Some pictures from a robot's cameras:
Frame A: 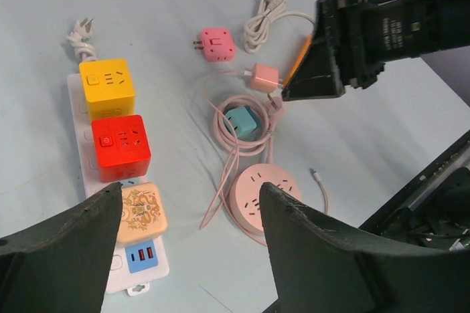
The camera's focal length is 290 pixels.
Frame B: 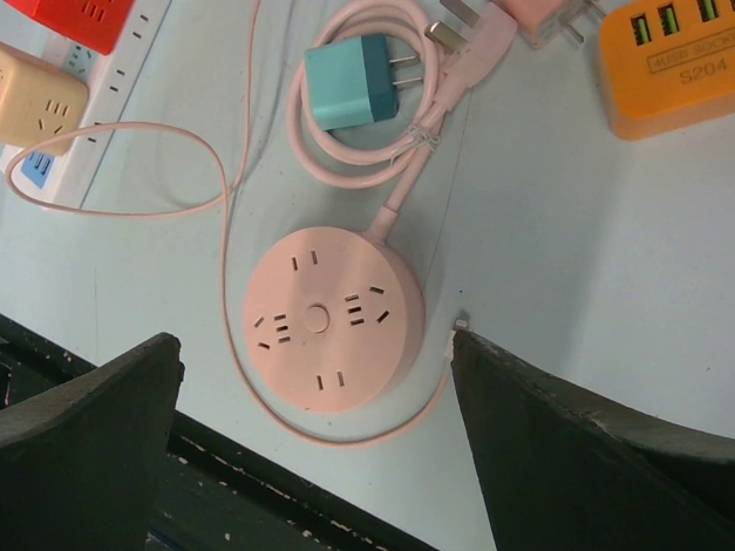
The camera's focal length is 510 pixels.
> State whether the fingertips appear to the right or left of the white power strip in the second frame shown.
Right
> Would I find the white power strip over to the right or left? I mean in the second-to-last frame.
Left
